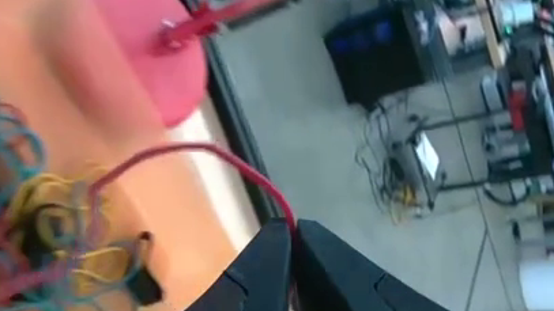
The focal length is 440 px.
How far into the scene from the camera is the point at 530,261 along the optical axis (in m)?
4.900

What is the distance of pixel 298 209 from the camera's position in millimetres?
2199

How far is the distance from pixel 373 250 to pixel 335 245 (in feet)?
9.057

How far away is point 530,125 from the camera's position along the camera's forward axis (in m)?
3.043

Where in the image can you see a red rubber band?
(181,145)

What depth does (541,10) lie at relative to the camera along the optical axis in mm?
3088

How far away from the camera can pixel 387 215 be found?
9.810 feet

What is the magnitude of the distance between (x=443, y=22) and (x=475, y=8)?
1.528ft

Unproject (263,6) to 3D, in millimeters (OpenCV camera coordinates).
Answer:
(-11, -121, 362)

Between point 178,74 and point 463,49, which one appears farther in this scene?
point 463,49

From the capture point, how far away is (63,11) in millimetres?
316

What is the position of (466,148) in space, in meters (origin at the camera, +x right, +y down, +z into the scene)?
(1.797, -0.063, 4.301)

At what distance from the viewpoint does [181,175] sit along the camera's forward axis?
380 mm

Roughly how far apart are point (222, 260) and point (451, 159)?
12.679 feet

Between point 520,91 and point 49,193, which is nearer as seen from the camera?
point 49,193

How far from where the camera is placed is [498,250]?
4943mm

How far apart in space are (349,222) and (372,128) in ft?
2.642

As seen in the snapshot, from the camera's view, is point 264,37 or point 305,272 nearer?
point 305,272
